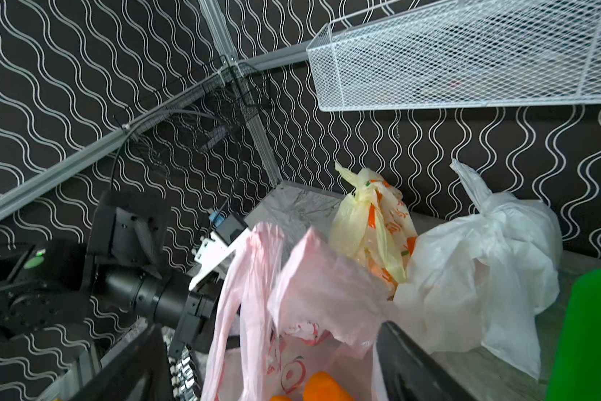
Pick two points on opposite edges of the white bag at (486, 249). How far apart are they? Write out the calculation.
Physical size ≈ 22.6 cm
Endpoints: (462, 350), (501, 192)
Size in the image = √((501 − 462)² + (350 − 192)²) = 163 px
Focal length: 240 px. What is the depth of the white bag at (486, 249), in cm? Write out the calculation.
Distance = focal length × physical size ÷ size in the image = 240 × 22.6 ÷ 163 = 33.3 cm
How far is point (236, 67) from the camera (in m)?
0.732
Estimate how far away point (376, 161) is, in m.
0.628
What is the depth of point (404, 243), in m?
0.422
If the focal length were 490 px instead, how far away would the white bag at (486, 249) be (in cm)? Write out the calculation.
Distance = focal length × physical size ÷ size in the image = 490 × 22.6 ÷ 163 = 67.9 cm
